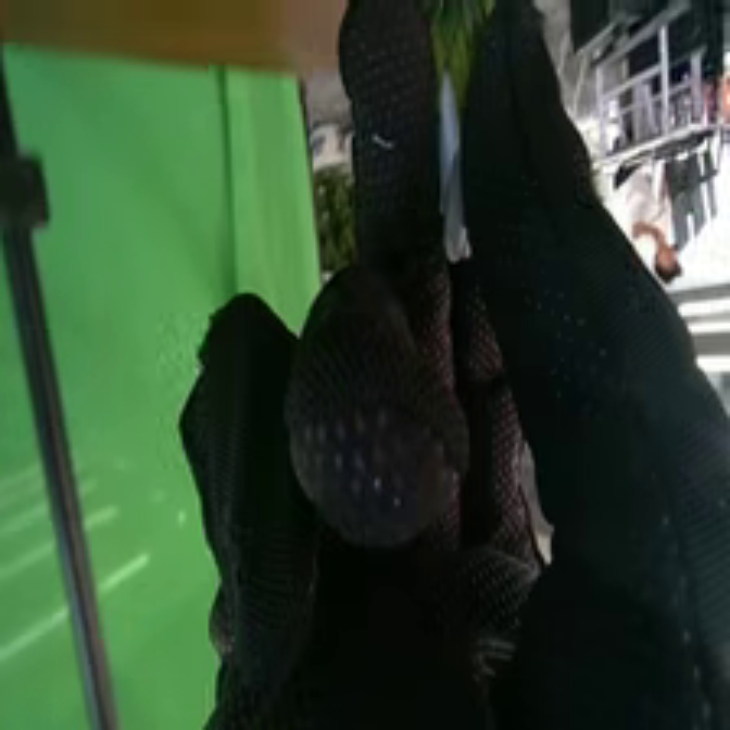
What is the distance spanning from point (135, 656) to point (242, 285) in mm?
693

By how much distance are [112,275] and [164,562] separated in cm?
48.3

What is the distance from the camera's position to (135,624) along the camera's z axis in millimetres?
1017

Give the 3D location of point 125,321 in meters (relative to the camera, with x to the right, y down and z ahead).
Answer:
(-0.679, -0.065, 1.022)

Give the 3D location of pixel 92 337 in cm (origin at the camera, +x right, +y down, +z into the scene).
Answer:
(-73.2, -3.7, 96.8)

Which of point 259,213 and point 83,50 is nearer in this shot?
point 83,50

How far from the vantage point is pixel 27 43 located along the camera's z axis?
0.264m

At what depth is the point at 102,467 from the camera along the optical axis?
97.7 cm

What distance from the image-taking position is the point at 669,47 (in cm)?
142.0

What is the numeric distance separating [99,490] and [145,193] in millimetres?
479

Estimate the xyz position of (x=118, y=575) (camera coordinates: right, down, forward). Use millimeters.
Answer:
(-681, 327, 996)

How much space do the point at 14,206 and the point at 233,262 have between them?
1.007m

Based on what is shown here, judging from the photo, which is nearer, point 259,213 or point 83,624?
point 83,624

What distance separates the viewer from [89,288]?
0.963 m

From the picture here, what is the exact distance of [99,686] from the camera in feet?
0.941

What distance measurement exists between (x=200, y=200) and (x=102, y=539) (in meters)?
0.614

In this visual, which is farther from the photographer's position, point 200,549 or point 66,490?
point 200,549

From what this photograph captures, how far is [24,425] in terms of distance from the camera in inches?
33.86

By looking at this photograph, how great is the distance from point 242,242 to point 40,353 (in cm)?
101.7

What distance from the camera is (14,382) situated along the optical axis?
2.798 ft

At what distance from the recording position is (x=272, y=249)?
1.322 meters
